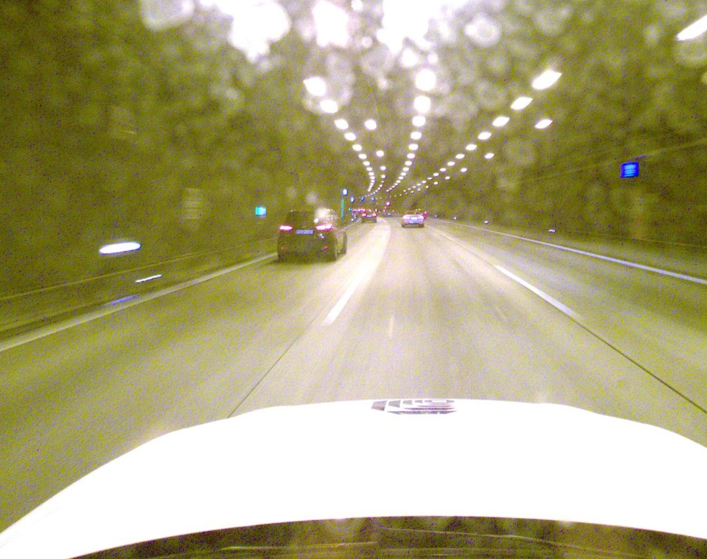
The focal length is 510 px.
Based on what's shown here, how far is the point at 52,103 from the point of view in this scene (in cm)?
932

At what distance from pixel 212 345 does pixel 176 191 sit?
30.2ft

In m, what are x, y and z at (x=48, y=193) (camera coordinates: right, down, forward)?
(-5.32, -1.54, 9.50)

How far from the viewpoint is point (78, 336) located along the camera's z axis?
710 centimetres

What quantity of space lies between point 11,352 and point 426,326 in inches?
191

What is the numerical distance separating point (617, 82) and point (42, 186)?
1350 cm

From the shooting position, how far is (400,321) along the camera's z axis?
7.09 metres

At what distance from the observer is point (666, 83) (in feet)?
41.2

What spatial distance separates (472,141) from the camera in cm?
2525

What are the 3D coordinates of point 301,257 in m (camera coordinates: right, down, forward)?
(-1.34, -0.65, 14.12)

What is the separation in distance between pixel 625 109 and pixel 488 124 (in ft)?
16.7

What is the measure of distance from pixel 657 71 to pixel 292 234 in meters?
10.3

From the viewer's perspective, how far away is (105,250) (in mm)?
11307

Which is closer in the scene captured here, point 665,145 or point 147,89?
point 147,89

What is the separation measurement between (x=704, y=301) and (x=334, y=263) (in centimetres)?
908

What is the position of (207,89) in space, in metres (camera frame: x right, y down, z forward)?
(-4.22, -5.49, 14.80)

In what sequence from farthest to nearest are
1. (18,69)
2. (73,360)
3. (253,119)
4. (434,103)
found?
(253,119) > (434,103) > (18,69) > (73,360)

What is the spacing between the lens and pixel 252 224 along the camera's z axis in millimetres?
21528

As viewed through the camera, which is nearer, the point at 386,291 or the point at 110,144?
the point at 386,291

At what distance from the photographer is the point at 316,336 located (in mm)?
6501

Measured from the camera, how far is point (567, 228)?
29248mm

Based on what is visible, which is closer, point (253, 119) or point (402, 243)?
point (253, 119)

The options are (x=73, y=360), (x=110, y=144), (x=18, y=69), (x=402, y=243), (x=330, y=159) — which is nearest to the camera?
(x=73, y=360)
